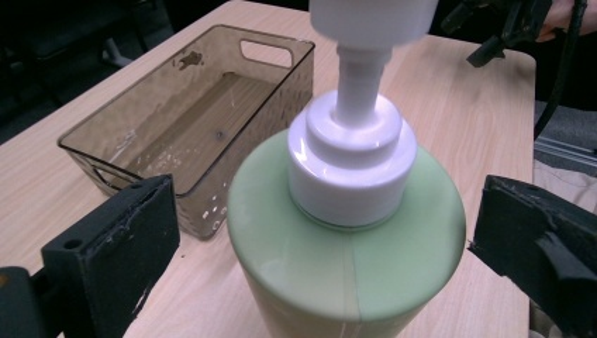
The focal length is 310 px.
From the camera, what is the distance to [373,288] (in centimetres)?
8.1

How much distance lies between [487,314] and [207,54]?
17.05 inches

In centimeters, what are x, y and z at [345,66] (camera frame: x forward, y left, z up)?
(6.4, -1.0, 2.1)

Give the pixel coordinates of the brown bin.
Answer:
(282,72)

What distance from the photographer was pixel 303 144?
0.08 metres

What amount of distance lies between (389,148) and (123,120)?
13.54 inches

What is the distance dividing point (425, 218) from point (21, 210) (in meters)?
0.41

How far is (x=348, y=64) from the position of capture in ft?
0.20

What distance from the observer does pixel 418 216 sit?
0.09m

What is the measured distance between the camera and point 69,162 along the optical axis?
0.37 m

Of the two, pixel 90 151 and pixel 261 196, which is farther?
pixel 90 151

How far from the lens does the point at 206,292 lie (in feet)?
0.87

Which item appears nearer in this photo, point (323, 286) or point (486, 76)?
point (323, 286)

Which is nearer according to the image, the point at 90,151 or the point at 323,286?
the point at 323,286

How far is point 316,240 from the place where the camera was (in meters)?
0.09

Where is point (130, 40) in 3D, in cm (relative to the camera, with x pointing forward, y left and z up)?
(178.7, 99.2, 76.1)

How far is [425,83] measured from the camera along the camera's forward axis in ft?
1.50

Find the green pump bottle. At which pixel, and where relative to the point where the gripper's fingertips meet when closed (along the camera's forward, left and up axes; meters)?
[348,247], offset (-0.026, -0.005, -0.015)

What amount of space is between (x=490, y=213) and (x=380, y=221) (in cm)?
2.9

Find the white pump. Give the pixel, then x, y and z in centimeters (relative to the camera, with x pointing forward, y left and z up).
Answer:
[352, 149], at (7.1, -1.3, 0.4)
